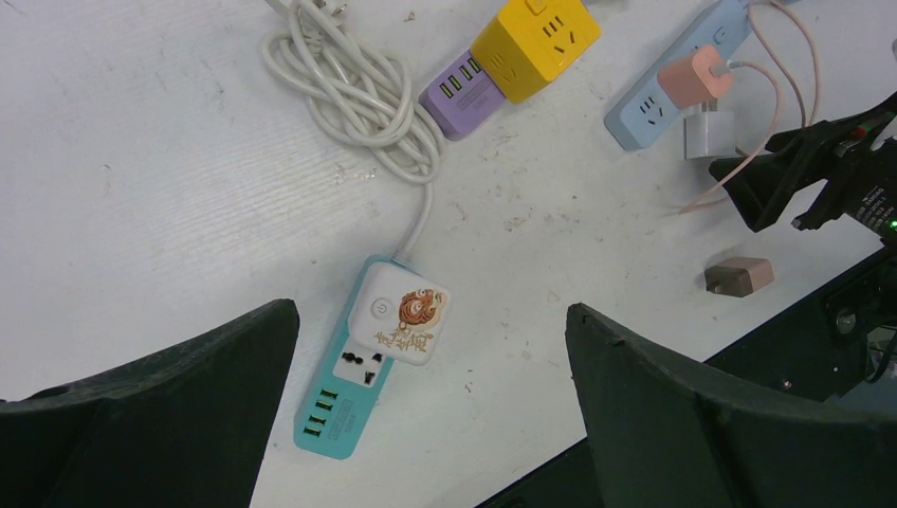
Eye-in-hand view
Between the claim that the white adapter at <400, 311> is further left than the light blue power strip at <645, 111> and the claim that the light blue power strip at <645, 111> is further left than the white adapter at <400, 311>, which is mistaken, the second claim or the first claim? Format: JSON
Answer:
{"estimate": "the second claim"}
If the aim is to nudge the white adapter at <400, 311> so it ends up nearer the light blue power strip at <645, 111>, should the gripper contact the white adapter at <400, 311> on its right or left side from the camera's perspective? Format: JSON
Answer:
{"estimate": "left"}
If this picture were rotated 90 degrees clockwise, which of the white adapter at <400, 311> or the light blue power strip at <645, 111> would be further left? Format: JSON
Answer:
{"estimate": "the white adapter"}
